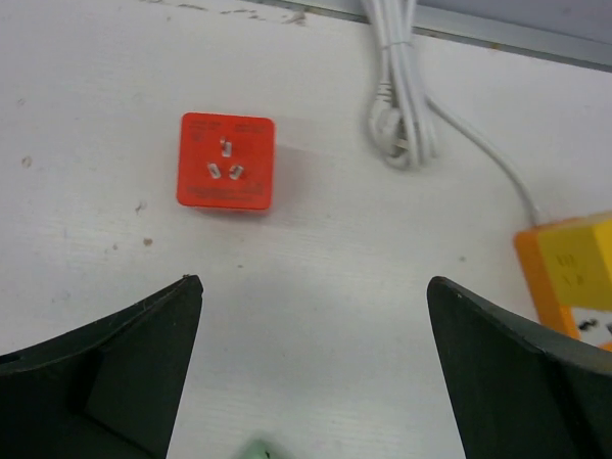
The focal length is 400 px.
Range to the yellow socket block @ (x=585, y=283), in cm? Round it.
It's roughly 26 cm from the lens.
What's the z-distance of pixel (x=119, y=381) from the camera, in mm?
Roughly 90 mm from the viewpoint.
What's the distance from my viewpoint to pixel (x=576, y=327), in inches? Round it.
Roughly 12 in from the viewpoint.
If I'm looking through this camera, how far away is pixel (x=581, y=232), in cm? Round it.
It's about 25 cm away.
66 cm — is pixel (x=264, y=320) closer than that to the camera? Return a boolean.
True
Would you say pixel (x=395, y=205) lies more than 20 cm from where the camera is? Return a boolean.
True
